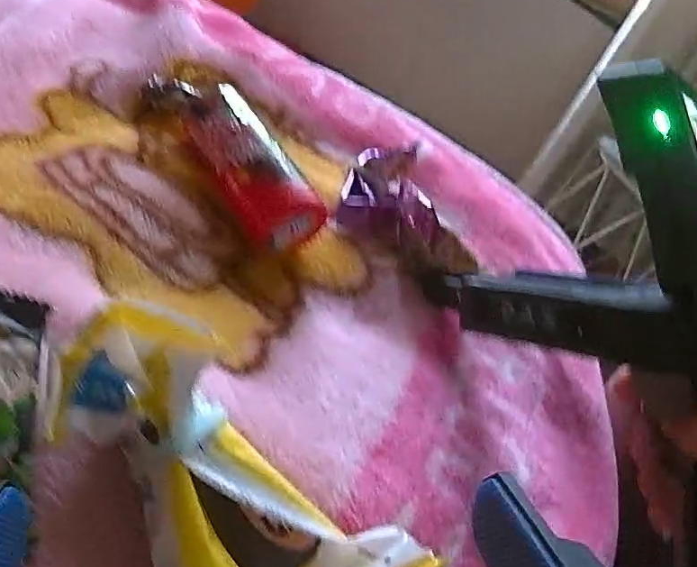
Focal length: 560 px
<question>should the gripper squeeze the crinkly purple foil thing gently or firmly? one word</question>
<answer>Gently</answer>
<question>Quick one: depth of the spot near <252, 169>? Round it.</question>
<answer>In this image, the depth of the spot near <252, 169> is roughly 23 cm.</answer>
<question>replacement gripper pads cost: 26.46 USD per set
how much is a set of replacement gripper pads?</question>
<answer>26.46 USD</answer>
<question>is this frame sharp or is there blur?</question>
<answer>noticeably blurry</answer>
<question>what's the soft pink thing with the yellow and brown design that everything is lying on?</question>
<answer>a fuzzy pink blanket</answer>
